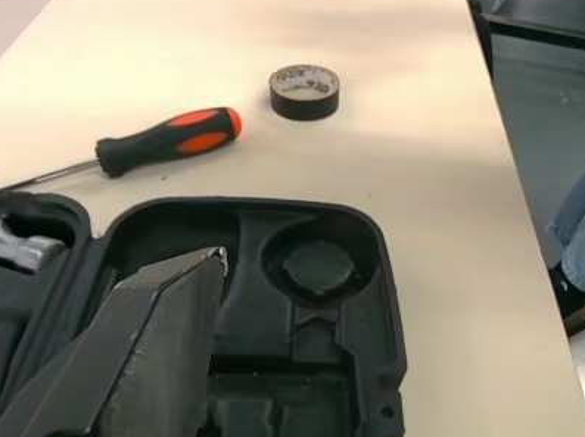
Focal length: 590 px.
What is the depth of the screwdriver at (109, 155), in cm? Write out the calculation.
Actual size ≈ 13.0 cm
Edge pixels: (33, 176), (240, 121)
Size in pixels = √((240 − 33)² + (176 − 121)²) = 214 px
Distance = focal length × actual size ÷ size in pixels = 590 × 13.0 ÷ 214 = 35.8 cm
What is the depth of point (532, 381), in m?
0.28
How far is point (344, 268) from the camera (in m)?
0.29
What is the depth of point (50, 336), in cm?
24.0
